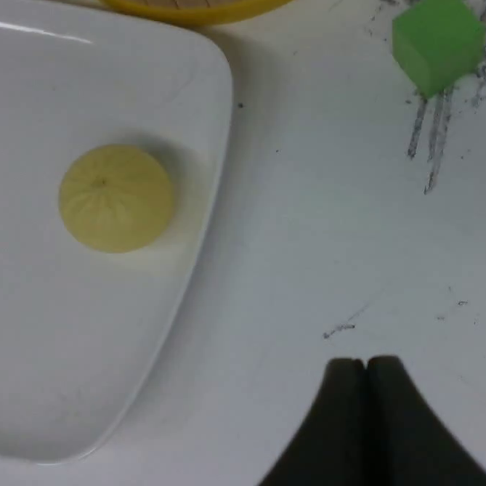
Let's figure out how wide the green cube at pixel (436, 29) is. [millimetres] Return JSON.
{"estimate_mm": 46}
